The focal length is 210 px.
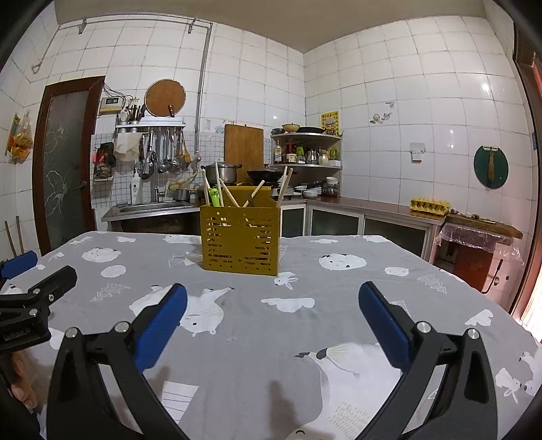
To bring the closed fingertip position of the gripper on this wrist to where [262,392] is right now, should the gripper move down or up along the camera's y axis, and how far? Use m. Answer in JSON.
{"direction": "down", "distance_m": 0.121}

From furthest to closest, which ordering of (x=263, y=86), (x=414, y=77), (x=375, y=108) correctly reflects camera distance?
(x=263, y=86) > (x=375, y=108) > (x=414, y=77)

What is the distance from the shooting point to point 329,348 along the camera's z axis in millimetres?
203

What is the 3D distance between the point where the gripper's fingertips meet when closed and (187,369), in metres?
0.15

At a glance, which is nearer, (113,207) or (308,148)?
(113,207)

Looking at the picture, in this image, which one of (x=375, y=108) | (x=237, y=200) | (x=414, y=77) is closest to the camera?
(x=237, y=200)

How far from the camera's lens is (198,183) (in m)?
1.74

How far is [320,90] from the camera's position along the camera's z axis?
2116mm

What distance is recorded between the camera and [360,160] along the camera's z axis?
189.8 cm

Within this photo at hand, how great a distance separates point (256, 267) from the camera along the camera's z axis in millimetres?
398

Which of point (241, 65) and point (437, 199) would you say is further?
point (241, 65)

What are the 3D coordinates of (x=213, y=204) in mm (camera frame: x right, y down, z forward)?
(-128, -39, 443)

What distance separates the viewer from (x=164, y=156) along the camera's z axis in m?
1.48

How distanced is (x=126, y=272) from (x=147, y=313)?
0.38 meters

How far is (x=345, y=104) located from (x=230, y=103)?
1.22 meters

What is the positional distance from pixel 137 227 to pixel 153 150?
612 millimetres

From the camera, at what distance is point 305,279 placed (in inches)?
14.98

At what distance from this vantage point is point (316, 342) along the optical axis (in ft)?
0.71

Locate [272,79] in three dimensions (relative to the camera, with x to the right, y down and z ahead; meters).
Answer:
(0.012, -1.651, 1.997)

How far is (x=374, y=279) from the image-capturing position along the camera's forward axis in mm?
364

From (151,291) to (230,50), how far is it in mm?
2347

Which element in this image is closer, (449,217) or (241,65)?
(449,217)

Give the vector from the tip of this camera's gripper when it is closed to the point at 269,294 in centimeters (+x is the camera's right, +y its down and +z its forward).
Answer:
(-0.4, 8.1, 19.5)

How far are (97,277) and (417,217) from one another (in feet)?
4.76

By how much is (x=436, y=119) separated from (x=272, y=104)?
1.70 m

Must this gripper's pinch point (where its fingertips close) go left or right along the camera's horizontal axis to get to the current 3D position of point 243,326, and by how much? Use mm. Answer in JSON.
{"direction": "left", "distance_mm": 38}

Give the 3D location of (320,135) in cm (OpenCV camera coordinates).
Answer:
(49.6, -88.1, 194.4)
